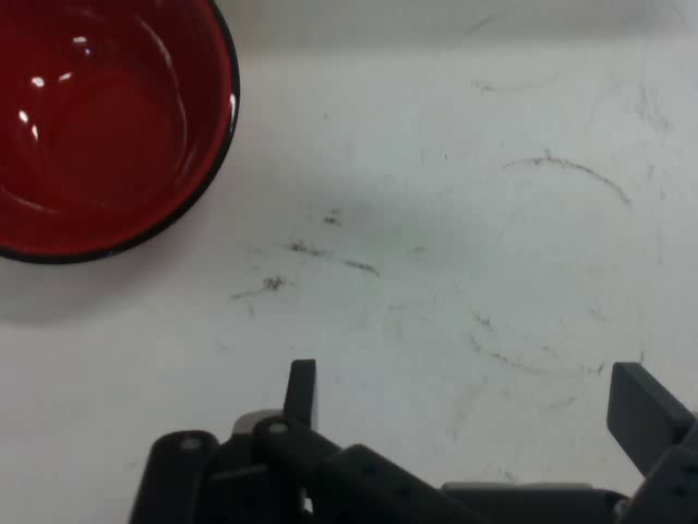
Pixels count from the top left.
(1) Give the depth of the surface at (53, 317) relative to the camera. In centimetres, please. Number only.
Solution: 33.9
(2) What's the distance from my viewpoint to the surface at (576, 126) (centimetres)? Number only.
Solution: 34.8
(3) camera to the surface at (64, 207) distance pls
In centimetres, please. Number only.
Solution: 33.0
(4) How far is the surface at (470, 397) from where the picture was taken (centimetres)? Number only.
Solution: 33.2
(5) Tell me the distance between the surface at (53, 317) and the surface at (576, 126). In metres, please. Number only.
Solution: 0.287
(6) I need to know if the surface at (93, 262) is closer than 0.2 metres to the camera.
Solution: No.
